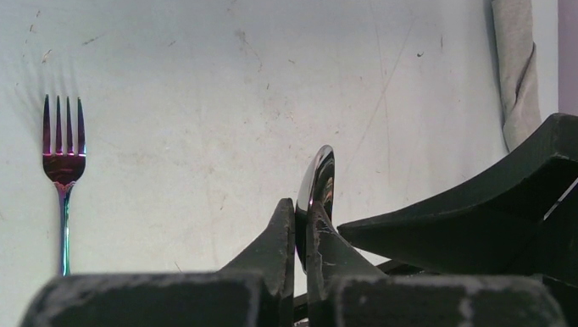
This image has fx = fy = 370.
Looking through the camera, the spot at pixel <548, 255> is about 11 cm away.
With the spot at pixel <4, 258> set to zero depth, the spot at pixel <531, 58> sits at 28 cm.
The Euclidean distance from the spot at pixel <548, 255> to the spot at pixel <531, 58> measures 55 cm.
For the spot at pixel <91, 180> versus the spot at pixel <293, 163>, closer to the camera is the spot at pixel <91, 180>.
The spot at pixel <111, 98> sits 29 cm from the camera.
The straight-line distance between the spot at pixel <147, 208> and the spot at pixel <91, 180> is 5 cm.
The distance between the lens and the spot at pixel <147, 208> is 31 cm.
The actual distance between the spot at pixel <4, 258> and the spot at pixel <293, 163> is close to 24 cm.
